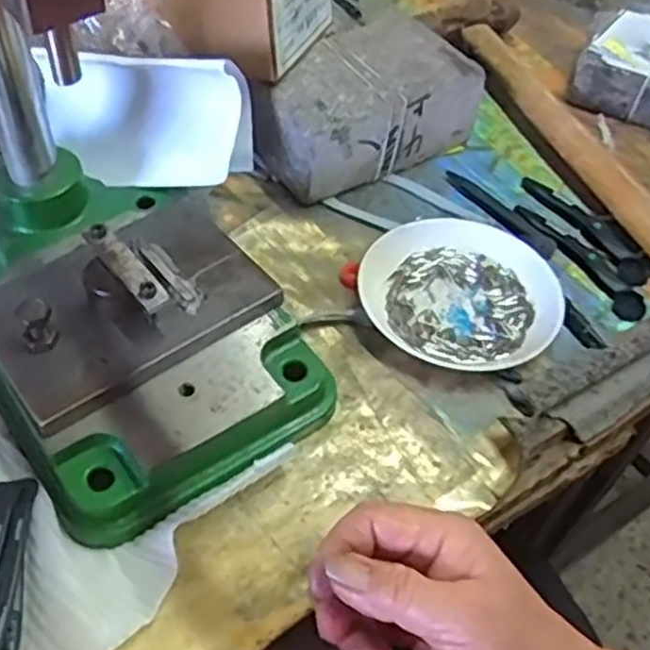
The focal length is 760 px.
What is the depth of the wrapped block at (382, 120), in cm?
56.5
